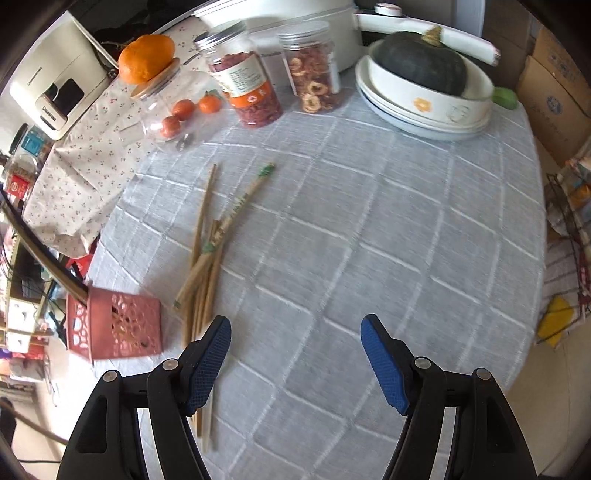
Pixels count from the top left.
Input: Relative to the camera, is point (169, 259) nearer than the bowl near (425, 96)? Format: JSON
Output: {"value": false}
Input: what is distance of the basket near (118, 329) to the camera
I need it in millimetres. Format: JSON
Output: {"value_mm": 159}
Input: From where this photo was taken, how far away is point (171, 282)? I need it in millimetres. Format: JSON
Output: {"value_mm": 230}
